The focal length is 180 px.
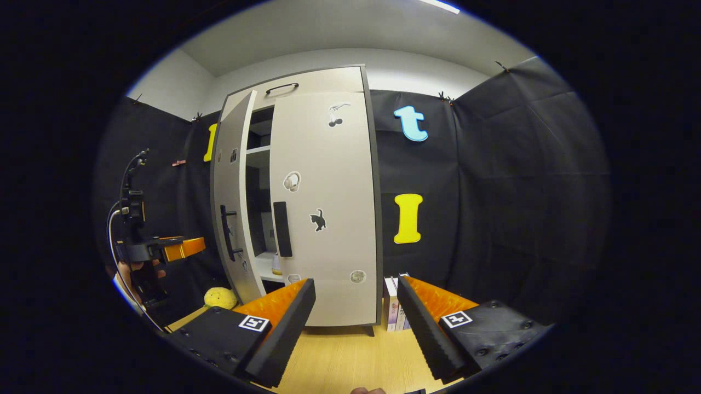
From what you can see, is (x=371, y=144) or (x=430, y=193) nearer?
(x=371, y=144)

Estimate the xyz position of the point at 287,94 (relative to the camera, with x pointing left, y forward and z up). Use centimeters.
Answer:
(19.3, 41.4, 36.6)

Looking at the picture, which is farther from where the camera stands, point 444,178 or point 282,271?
point 444,178

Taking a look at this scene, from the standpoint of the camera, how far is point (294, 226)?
41.1cm

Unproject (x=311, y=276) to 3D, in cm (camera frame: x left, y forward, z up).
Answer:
(10.7, 41.9, -22.6)

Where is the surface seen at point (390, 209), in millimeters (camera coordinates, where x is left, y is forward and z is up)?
(-214, 949, -51)

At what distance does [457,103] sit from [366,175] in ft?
3.579

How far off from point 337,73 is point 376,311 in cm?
86.0

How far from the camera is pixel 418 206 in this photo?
96.1 centimetres

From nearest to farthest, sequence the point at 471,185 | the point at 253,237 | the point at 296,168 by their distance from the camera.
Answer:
the point at 296,168 < the point at 253,237 < the point at 471,185

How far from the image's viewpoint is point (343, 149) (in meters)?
0.415

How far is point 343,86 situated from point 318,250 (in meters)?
0.530

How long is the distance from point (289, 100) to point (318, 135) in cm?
16.9

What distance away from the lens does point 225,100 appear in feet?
1.328

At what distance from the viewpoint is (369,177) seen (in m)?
0.421

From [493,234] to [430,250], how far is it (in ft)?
1.369

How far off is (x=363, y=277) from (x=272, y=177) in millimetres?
380

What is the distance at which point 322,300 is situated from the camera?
42.6cm

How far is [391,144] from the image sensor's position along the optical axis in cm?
94.2

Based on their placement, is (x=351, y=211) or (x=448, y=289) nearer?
(x=351, y=211)

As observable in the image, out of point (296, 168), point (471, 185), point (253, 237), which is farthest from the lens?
point (471, 185)

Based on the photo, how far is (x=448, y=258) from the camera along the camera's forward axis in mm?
980

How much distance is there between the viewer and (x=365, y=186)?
421 mm
